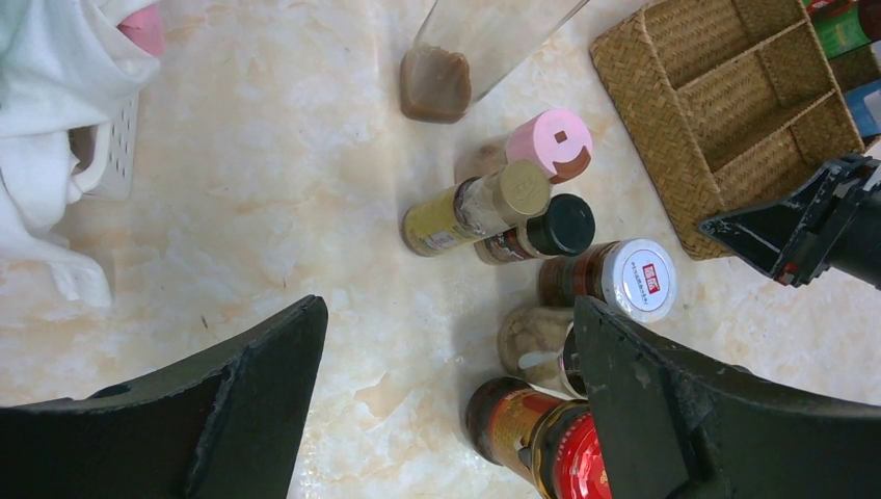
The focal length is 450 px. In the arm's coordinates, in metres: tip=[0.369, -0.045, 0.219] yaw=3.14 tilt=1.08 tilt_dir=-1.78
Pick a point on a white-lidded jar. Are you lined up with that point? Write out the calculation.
White-lidded jar: at (622, 272)
Going straight down, the gripper lands at: (350, 319)
Error right in the picture ≈ 0.171 m
Error up in the picture ≈ 0.032 m
Picture right, in the arm's axes = (cos(yaw), sin(yaw)) = (cos(3.14), sin(3.14)) = (-1.000, 0.002)
Picture up, in the arm's axes = (-sin(yaw), cos(yaw)) = (-0.002, -1.000)
Move = error right × picture right + error up × picture up = 0.171 × (-1.000, 0.002) + 0.032 × (-0.002, -1.000) = (-0.171, -0.032) m
New position = tip + move = (0.369, -0.045) + (-0.171, -0.032) = (0.198, -0.077) m
Length of the move = √((-0.171)² + (-0.032)²) = 0.174 m
Lined up (within 0.02 m)? 0.174 ≥ 0.02, so no
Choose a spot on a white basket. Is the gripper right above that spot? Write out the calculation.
White basket: at (102, 145)
Going straight down, the gripper lands at: (350, 319)
Error right in the picture ≈ -0.138 m
Error up in the picture ≈ 0.080 m
Picture right, in the arm's axes = (cos(yaw), sin(yaw)) = (cos(3.14), sin(3.14)) = (-1.000, 0.002)
Picture up, in the arm's axes = (-sin(yaw), cos(yaw)) = (-0.002, -1.000)
Move = error right × picture right + error up × picture up = -0.138 × (-1.000, 0.002) + 0.080 × (-0.002, -1.000) = (0.138, -0.080) m
New position = tip + move = (0.369, -0.045) + (0.138, -0.080) = (0.507, -0.125) m
Length of the move = √(0.138² + (-0.080)²) = 0.160 m
Lined up (within 0.02 m)? 0.160 ≥ 0.02, so no
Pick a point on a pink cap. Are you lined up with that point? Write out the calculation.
Pink cap: at (552, 140)
Going straight down, the gripper lands at: (350, 319)
Error right in the picture ≈ 0.105 m
Error up in the picture ≈ 0.112 m
Picture right, in the arm's axes = (cos(yaw), sin(yaw)) = (cos(3.14), sin(3.14)) = (-1.000, 0.002)
Picture up, in the arm's axes = (-sin(yaw), cos(yaw)) = (-0.002, -1.000)
Move = error right × picture right + error up × picture up = 0.105 × (-1.000, 0.002) + 0.112 × (-0.002, -1.000) = (-0.105, -0.112) m
New position = tip + move = (0.369, -0.045) + (-0.105, -0.112) = (0.264, -0.157) m
Length of the move = √((-0.105)² + (-0.112)²) = 0.154 m
Lined up (within 0.02 m)? 0.154 ≥ 0.02, so no
